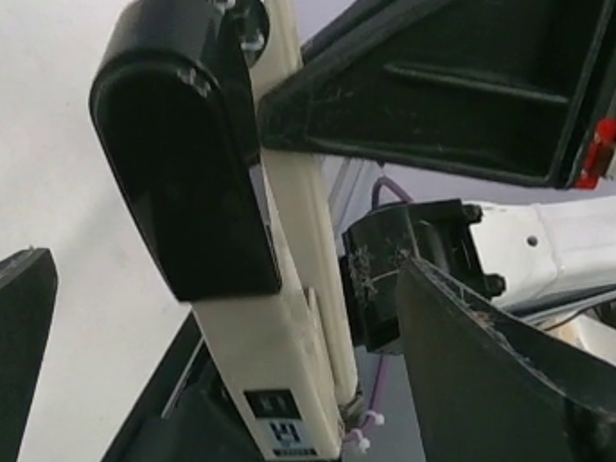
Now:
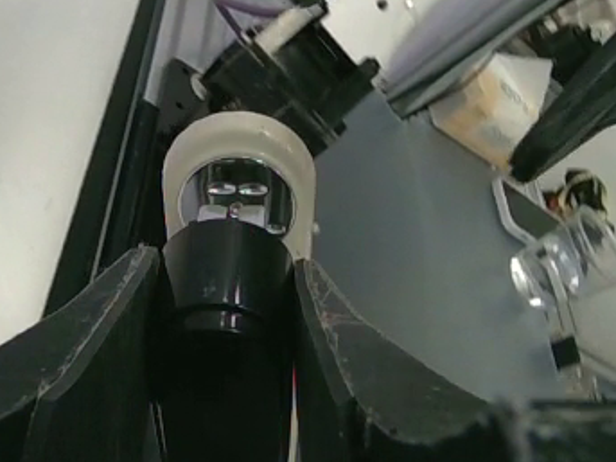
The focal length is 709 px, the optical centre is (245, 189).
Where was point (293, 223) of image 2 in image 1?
moved
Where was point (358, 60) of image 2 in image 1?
[487, 272]
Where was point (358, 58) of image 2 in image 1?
[488, 271]
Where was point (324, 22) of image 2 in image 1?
[472, 227]
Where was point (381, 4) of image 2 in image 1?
[531, 241]
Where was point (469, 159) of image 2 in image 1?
hidden
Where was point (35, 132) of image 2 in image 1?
hidden
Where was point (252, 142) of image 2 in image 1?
moved
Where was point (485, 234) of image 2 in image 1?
out of view
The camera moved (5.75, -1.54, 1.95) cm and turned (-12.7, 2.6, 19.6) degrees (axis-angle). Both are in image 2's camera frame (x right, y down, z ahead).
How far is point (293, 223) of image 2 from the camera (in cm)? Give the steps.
Match in image 1: it moved, so can't triangulate
Estimated depth ≈ 16.6 cm
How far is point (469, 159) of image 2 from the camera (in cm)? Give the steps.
Match in image 1: hidden, so can't triangulate
Estimated depth ≈ 83.9 cm
